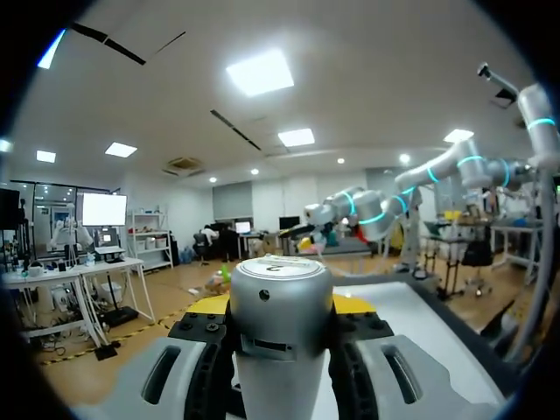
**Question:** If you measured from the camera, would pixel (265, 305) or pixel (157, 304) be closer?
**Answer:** Pixel (265, 305) is nearer the lens.

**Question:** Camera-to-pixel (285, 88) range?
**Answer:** Roughly 1.90 m from the viewpoint.

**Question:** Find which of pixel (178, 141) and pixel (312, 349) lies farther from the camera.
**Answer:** That's pixel (178, 141).

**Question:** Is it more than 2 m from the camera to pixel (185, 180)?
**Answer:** Yes.

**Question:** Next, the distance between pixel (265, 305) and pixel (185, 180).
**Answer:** Somewhere around 5.66 m.

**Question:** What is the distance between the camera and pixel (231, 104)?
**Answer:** The depth is 2.09 m.

